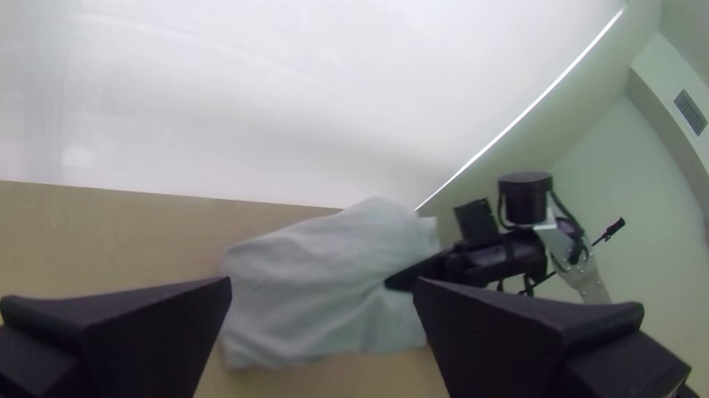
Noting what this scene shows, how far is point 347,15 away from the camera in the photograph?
0.484m

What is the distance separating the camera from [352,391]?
0.461 meters

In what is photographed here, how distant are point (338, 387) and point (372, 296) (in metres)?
0.248

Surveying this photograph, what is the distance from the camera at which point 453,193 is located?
1233 millimetres

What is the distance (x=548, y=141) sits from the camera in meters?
1.326

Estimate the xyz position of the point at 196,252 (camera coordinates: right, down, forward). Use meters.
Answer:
(-0.251, 0.085, 0.442)

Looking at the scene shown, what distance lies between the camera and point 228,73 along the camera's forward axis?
474mm

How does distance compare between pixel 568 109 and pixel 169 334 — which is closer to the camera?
pixel 169 334

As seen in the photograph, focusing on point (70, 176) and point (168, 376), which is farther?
point (70, 176)

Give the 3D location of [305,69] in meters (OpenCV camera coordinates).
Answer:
(-0.088, -0.246, 0.545)

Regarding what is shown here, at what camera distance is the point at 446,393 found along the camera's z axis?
59.4 cm

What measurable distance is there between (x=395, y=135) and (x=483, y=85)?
1.023 feet

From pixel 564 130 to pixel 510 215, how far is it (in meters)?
1.405

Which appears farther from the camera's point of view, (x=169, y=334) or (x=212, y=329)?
(x=212, y=329)

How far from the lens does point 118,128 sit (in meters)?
0.435

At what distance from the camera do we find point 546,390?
4.4 cm

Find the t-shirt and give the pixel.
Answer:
[324,290]

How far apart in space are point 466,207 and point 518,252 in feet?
0.280
